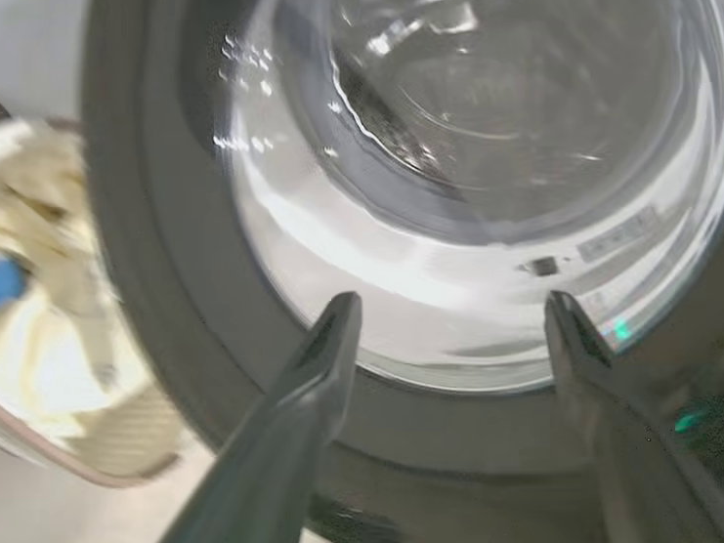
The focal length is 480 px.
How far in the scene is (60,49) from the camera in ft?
1.52

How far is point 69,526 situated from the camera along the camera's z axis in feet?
1.75

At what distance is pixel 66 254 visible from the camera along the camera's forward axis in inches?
17.49

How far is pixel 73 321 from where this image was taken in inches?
16.27

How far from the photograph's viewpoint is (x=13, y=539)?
49.2cm

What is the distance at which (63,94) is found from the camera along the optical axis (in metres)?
0.50

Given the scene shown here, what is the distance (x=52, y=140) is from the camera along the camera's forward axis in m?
0.46

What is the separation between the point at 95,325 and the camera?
41.7 cm

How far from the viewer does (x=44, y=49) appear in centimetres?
46.8

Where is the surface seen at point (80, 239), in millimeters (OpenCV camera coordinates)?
(-238, -28, 455)

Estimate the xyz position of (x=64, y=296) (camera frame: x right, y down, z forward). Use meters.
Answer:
(-0.231, 0.019, 0.422)
